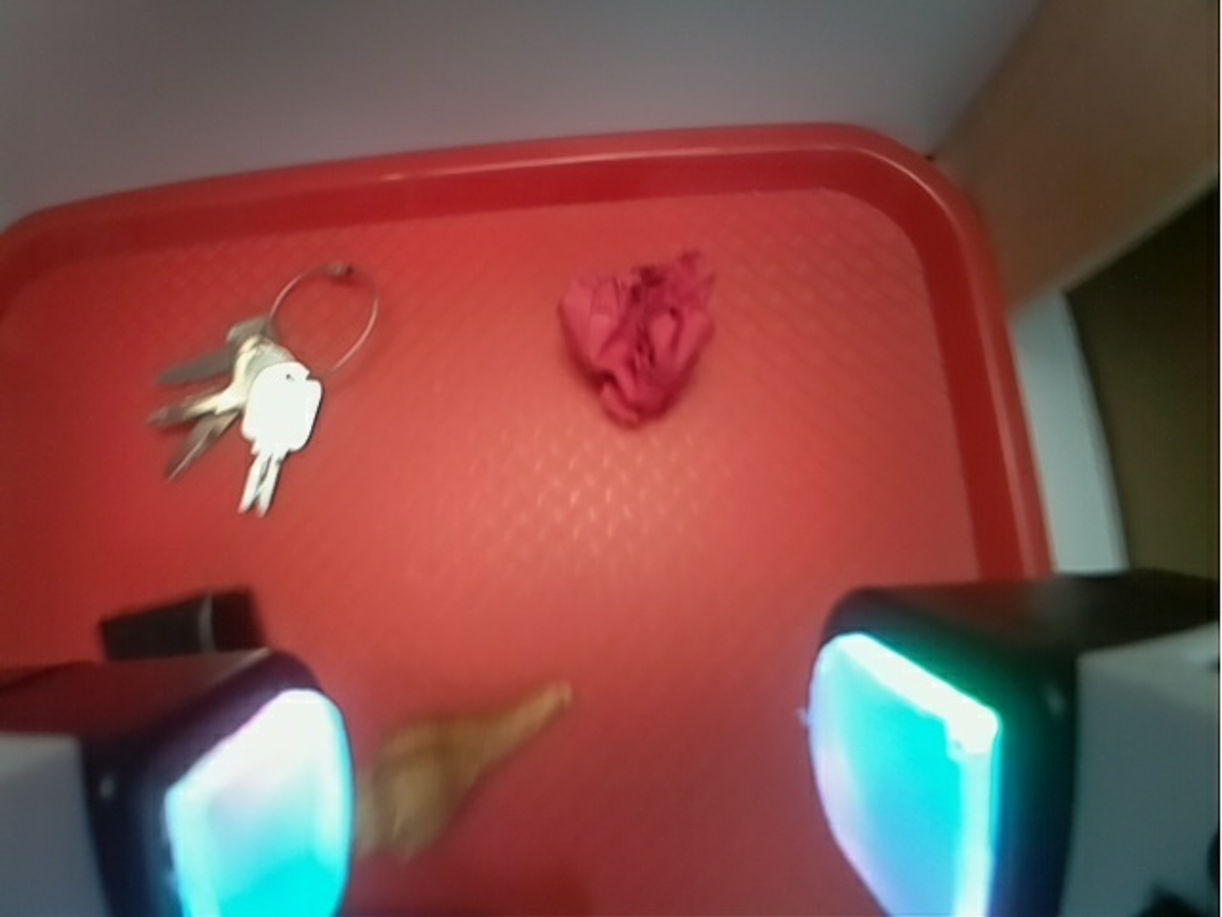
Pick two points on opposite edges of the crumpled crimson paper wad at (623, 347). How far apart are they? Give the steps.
Physical size ≈ 4.4 cm
Endpoints: (574, 361), (712, 324)
Size in pixels = √((712 - 574)² + (361 - 324)²) = 143 px
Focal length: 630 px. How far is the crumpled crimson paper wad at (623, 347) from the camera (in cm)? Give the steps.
Depth = focal length × physical size / size in pixels = 630 × 4.4 / 143 = 19.4 cm
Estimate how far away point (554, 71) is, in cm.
19.7
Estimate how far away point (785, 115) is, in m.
0.215
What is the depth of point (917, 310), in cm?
22.4
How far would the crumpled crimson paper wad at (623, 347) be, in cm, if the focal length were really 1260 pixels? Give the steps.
Depth = focal length × physical size / size in pixels = 1260 × 4.4 / 143 = 38.8 cm
